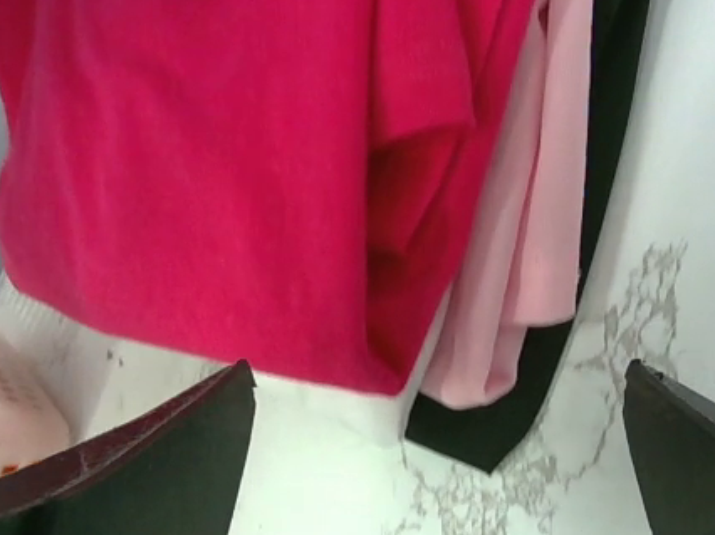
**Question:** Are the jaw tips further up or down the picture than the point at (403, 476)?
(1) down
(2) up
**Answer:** (2)

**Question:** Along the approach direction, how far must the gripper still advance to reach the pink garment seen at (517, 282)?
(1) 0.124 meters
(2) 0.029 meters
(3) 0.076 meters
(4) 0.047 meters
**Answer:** (4)

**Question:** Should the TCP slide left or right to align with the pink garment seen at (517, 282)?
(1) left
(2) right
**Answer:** (2)

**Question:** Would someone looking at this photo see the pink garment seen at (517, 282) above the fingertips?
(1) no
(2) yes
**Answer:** (2)

